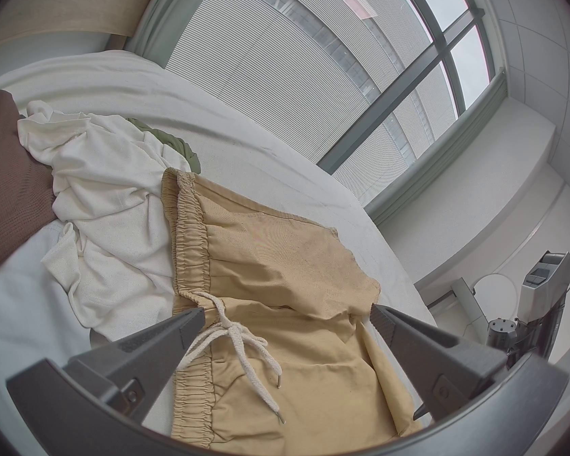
does the surface at (428, 181) sit closer to the lens than the surface at (358, 372) does
Write 1 for yes and 0 for no. Answer: 0
How far does the camera sit from the surface at (313, 122)? Answer in cm. Answer: 114.9 centimeters
Quick one: depth of the surface at (308, 367)? Answer in cm. Answer: 18.3 centimeters
What is the depth value of the surface at (425, 272)? Answer in cm. Answer: 151.0 centimeters
How far into the scene is the surface at (141, 98), counting from the camera? Answer in cm. Answer: 29.4 centimeters
So how far away from us is the surface at (346, 67) in this picture? Answer in cm. Answer: 88.7 centimeters
